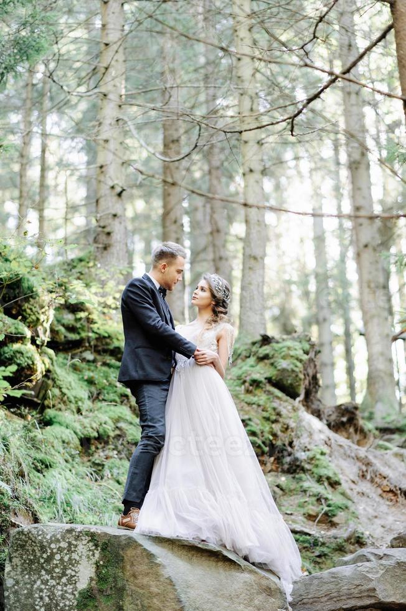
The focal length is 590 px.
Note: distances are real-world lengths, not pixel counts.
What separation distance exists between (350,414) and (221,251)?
21.3 feet

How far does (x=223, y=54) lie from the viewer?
11.0 meters

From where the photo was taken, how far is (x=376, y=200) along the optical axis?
772 inches

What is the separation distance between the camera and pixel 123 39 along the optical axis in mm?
8453

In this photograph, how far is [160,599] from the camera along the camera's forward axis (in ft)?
12.2

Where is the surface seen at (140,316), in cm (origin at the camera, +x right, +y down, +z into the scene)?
(-50, 9, 470)

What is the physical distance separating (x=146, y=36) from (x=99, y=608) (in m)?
14.0

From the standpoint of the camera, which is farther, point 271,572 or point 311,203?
point 311,203

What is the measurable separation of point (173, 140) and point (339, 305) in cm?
1260

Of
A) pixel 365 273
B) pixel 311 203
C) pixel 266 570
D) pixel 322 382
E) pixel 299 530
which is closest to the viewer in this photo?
pixel 266 570

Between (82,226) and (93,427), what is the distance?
1234 centimetres

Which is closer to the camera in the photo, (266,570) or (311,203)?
(266,570)

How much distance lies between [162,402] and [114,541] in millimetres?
1180

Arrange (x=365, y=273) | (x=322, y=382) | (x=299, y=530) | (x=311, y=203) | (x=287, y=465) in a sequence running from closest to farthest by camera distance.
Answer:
(x=299, y=530)
(x=287, y=465)
(x=365, y=273)
(x=322, y=382)
(x=311, y=203)

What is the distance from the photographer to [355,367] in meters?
31.1

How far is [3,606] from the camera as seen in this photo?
3.91m

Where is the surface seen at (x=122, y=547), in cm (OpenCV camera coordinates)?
(-53, 158, 382)

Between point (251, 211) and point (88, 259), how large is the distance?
10.3 feet

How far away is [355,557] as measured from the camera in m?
4.73

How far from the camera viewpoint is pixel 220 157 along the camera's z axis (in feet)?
52.3

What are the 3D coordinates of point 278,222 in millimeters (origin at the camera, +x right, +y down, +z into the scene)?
(2944, -3211, 22828)

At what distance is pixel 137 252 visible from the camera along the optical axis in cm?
2525

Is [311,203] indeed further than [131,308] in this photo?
Yes
